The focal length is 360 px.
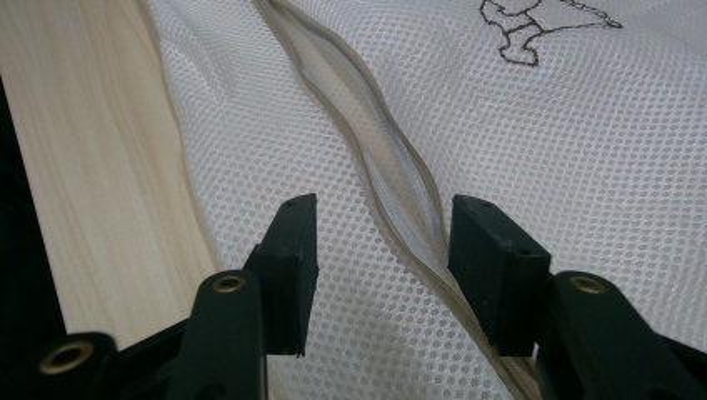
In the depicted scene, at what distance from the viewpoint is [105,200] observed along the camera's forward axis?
167 millimetres

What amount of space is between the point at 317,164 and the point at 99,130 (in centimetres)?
11.6

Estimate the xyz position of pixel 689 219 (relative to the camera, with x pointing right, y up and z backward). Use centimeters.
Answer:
(14.7, -0.9, -15.8)

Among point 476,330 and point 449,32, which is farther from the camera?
point 449,32

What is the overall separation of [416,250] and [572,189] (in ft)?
0.270

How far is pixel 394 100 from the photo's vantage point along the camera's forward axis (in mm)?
174

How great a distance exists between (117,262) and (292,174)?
84 mm

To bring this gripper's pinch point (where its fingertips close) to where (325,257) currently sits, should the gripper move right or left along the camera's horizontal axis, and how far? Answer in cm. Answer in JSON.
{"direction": "left", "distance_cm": 2.0}

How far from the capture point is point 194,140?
0.581 ft

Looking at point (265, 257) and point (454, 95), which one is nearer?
point (265, 257)

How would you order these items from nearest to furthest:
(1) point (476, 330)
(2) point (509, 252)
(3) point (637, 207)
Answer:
(2) point (509, 252), (1) point (476, 330), (3) point (637, 207)

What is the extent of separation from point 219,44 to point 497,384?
0.216 m

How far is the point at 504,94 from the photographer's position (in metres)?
0.182

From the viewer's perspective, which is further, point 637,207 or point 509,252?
point 637,207

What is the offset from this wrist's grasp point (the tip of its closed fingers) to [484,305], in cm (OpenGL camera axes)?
(2.1, -1.8, 3.0)

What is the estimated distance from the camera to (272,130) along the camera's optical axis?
0.180 meters

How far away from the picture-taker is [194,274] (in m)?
0.152

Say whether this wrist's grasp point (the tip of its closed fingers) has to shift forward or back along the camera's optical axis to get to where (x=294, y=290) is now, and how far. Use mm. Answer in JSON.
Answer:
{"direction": "back", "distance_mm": 39}

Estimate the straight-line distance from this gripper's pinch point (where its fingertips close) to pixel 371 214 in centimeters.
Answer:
4.8

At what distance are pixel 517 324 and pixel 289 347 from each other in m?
0.048

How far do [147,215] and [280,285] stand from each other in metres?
0.120

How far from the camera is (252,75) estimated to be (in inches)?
7.76

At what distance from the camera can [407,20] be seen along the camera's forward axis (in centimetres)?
18.3

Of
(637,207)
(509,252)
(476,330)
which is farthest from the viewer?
(637,207)

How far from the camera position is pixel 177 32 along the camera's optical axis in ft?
0.662

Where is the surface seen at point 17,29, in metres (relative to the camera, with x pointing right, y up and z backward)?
(-0.200, 0.102, -0.215)

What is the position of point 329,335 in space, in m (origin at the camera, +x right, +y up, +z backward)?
(-0.009, -0.052, -0.138)
